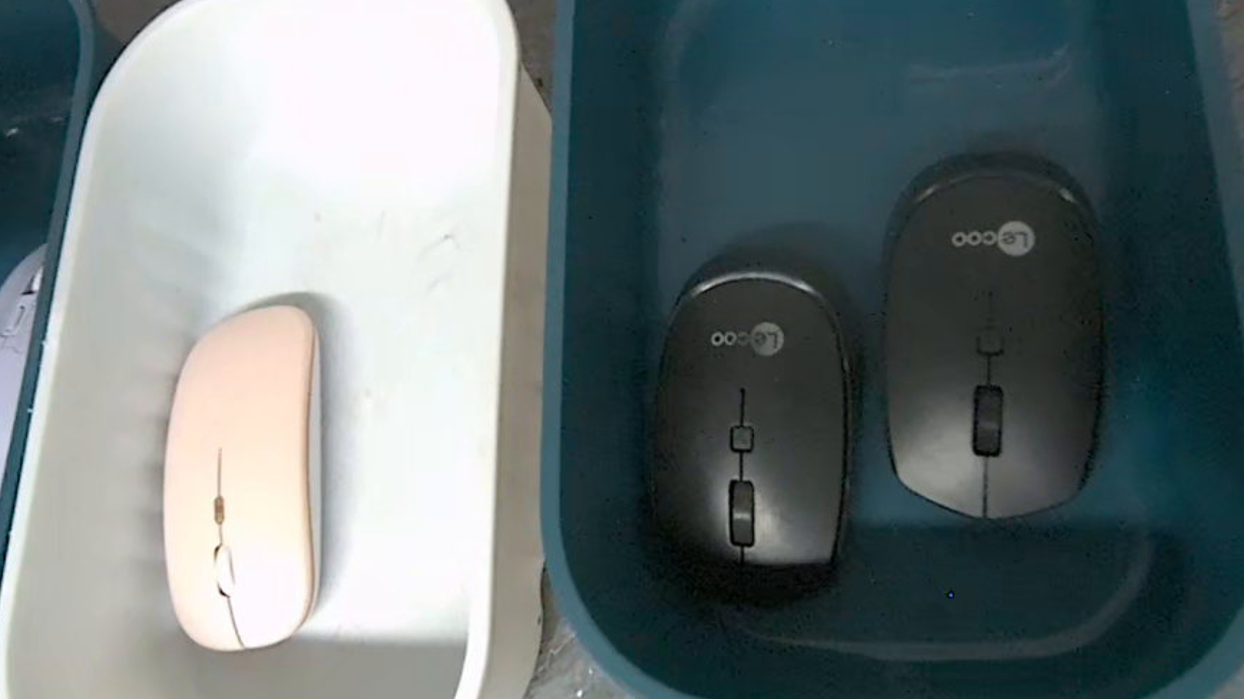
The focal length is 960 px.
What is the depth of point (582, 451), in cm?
25.7
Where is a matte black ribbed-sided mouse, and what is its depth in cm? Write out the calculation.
Pixel: (751, 398)
Endpoints: (655, 410), (851, 426)
Apparent size = sqrt((851 - 655)^2 + (426 - 410)^2) = 197 px
Real size: about 5.4 cm
Distance = focal length * real size / apparent size = 960 * 5.4 / 197 = 26.3 cm
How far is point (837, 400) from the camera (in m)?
0.263
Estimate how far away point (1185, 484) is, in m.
0.239
